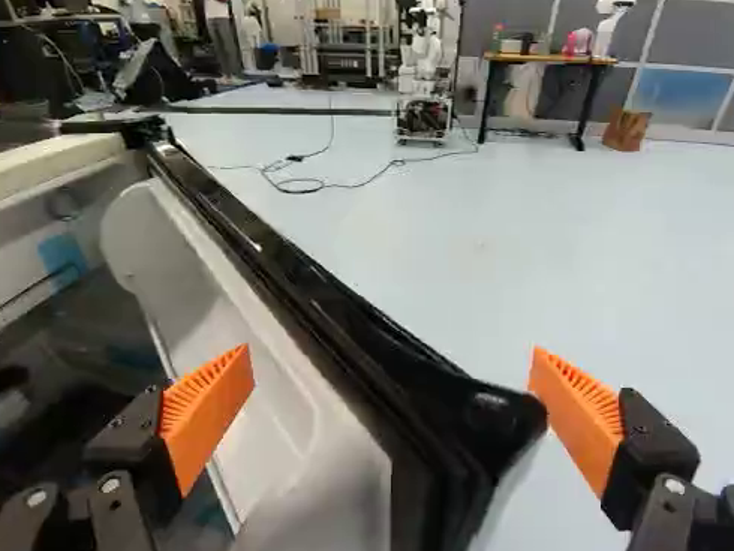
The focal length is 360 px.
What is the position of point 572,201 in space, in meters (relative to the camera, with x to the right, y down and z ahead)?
(1.314, -0.469, 2.172)

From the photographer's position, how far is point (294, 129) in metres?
3.65

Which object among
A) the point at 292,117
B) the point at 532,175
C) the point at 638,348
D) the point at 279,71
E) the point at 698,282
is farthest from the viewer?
the point at 279,71

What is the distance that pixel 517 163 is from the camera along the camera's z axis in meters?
2.76

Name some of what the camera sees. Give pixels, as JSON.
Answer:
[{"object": "door", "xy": [336, 334]}]

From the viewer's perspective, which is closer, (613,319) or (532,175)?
(613,319)

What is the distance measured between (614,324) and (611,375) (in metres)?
0.27

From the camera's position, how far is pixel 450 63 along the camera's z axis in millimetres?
3310

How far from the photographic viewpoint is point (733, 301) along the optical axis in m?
1.36

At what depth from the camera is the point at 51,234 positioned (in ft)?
1.35

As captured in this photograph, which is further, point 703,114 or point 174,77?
point 174,77

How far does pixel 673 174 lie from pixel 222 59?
23.753 ft

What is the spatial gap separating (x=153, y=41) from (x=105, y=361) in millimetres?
4968

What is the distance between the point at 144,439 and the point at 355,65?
614.1 centimetres

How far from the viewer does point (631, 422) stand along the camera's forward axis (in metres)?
0.12

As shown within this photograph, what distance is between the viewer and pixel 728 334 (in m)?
1.21

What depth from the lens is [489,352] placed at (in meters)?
1.18

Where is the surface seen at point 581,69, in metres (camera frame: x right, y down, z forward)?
(1.990, -1.904, 3.128)
